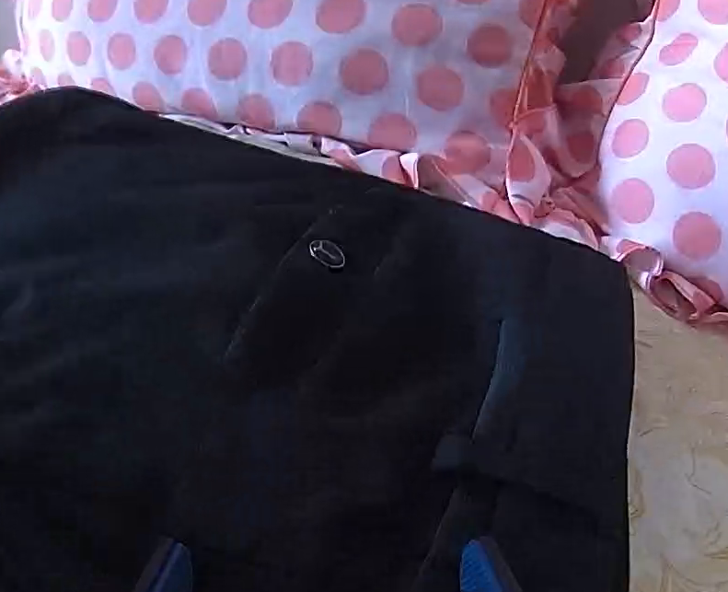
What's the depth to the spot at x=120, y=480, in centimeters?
12

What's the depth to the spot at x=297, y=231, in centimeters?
20

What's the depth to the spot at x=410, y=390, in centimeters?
15

